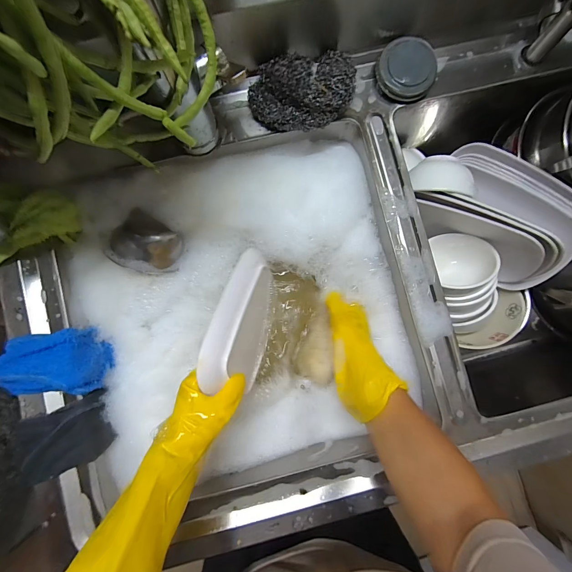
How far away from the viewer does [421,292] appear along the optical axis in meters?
0.40

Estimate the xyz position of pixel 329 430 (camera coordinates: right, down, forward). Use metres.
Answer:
(0.068, 0.222, 0.448)

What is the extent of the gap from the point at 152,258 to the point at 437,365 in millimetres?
443

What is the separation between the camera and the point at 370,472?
377 millimetres

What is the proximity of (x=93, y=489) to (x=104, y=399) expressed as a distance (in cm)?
10.9

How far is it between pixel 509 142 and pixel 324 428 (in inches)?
22.32

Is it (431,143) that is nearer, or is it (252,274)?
(252,274)

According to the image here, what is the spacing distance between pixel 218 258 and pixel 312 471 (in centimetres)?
32.2

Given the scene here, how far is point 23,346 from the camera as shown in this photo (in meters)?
0.37

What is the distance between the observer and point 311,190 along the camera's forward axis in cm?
42.5

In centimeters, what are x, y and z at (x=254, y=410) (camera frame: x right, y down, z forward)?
(-4.7, 18.9, 44.2)

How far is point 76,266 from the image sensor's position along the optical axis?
420 millimetres

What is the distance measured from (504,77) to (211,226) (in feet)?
1.62

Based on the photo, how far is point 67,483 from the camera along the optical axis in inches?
14.62

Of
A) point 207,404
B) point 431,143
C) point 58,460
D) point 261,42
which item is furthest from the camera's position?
point 431,143

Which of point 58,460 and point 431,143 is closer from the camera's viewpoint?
point 58,460

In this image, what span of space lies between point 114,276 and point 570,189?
659 millimetres

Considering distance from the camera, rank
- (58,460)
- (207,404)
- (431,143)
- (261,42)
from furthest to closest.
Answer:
(431,143) > (261,42) > (58,460) > (207,404)

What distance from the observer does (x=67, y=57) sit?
0.615 ft

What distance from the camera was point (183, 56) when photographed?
0.25 metres

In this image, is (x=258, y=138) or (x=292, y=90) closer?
(x=292, y=90)

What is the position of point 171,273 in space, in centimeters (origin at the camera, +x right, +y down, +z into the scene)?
(-17.7, -1.9, 45.3)

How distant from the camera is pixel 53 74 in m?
0.19
